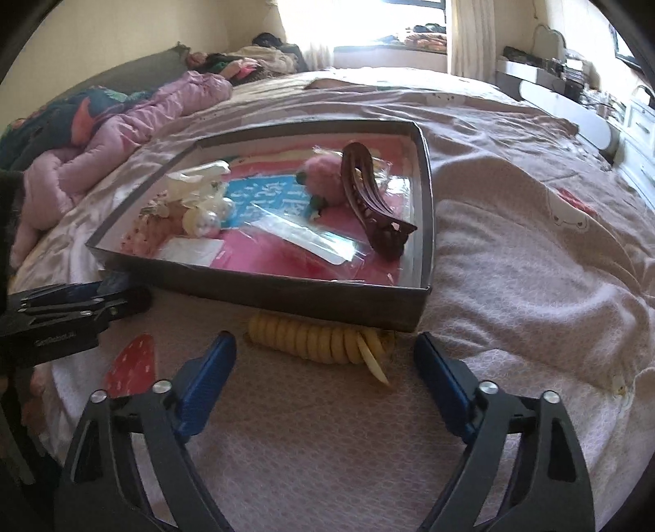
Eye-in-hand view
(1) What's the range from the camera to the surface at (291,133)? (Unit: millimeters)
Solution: About 274 millimeters
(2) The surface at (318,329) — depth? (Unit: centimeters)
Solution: About 11.2 centimeters
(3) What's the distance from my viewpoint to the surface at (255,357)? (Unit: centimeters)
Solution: About 11.7 centimeters
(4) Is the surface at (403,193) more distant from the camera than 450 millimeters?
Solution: No
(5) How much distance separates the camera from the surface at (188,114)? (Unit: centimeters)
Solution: About 83.7 centimeters
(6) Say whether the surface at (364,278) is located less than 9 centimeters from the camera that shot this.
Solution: No
